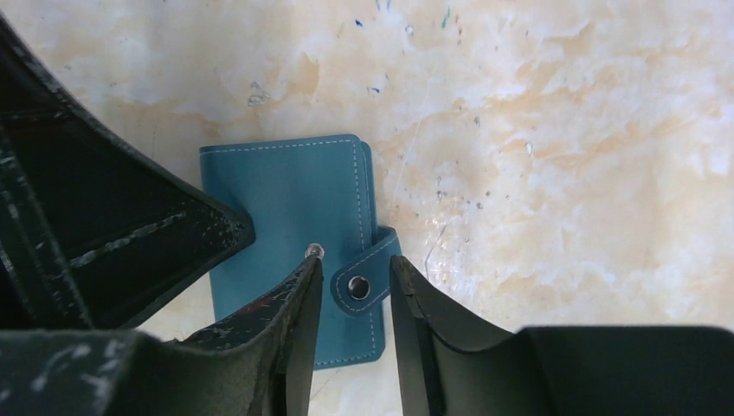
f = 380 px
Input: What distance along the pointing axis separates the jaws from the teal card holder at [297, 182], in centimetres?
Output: 4.0cm
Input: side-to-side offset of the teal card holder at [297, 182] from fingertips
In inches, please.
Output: left by 1.1in
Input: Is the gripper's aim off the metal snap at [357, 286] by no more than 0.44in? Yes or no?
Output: no
